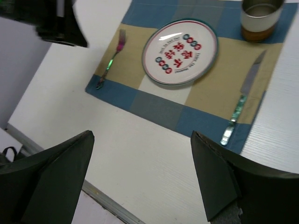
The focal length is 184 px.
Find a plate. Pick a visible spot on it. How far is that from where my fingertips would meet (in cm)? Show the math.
Where the fingertips would meet: pixel (141, 135), depth ≈ 14.9 cm
Plate: pixel (180, 51), depth ≈ 48.7 cm
Forward = object depth − fingertip depth = 48.7 − 14.9 = 33.8 cm
Right of the fingertips ≈ 8.7 cm
Down from the fingertips ≈ -18.5 cm
Straight-line distance = √(forward² + right² + down²) = √(33.8² + 8.7² + (-18.5)²) = 39.5 cm
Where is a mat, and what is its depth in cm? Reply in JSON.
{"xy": [154, 109], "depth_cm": 46.8}
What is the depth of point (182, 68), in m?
0.469
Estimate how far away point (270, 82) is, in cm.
38.1
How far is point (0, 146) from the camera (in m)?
0.664
